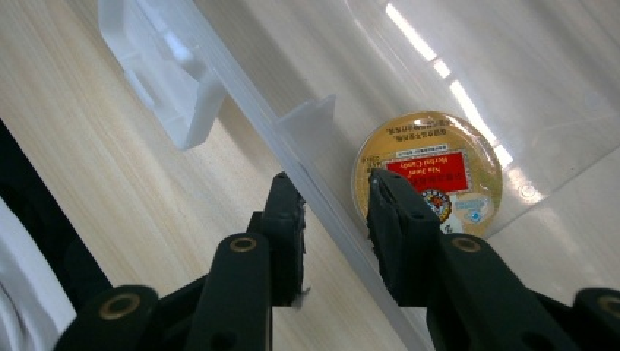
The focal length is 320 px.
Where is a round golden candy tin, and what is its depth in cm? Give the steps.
Position in the image: (427, 145)
Endpoints: (358, 156), (502, 184)
Size in the image = √((502 − 358)² + (184 − 156)²) = 147 px
Actual size ≈ 6.8 cm
Depth = focal length × actual size / size in the image = 320 × 6.8 / 147 = 14.8 cm
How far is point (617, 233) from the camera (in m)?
0.17
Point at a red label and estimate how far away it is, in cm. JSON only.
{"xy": [437, 171], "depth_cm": 14.9}
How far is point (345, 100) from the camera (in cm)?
18.1
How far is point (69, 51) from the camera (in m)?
0.19
